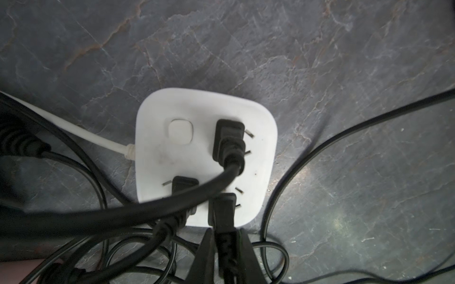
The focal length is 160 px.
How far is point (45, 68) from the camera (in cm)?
11.5
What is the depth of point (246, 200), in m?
0.122
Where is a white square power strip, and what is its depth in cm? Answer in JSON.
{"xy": [179, 114], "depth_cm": 10.0}
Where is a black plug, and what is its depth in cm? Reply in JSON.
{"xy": [229, 143], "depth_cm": 9.4}
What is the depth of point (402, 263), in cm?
20.4
